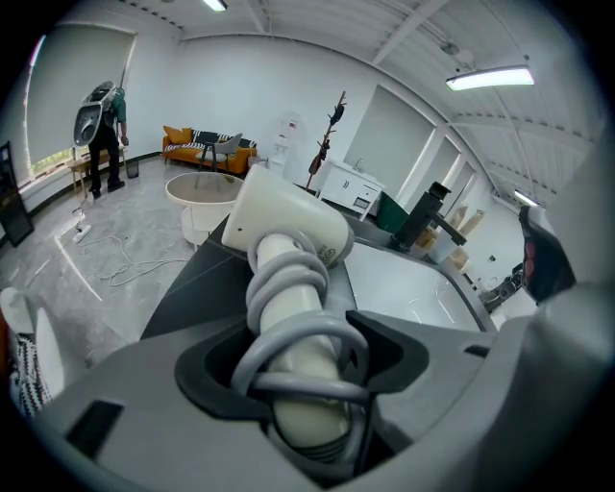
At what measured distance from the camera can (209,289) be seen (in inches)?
4.46

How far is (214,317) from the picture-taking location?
97 mm

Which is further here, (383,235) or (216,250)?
(383,235)

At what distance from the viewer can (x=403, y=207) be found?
9.908 ft

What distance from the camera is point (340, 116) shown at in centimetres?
148.9

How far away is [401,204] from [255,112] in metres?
3.624

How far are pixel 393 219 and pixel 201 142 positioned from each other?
4004 millimetres

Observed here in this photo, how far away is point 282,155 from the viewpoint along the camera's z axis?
7.330ft

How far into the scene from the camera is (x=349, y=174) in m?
2.259

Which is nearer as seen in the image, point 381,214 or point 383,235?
point 383,235

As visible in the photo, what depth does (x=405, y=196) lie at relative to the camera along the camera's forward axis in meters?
2.892

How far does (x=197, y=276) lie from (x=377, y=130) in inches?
132.25

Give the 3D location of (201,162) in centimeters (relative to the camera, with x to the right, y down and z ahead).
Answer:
(-125.0, -95.6, 137.4)

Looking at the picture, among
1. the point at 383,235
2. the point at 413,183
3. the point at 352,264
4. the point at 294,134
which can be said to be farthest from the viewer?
the point at 413,183

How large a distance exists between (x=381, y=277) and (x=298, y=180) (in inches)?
114.37

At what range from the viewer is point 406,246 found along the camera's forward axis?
1.132 feet

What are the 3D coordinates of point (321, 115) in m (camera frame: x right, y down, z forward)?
(0.275, -2.251, 2.064)
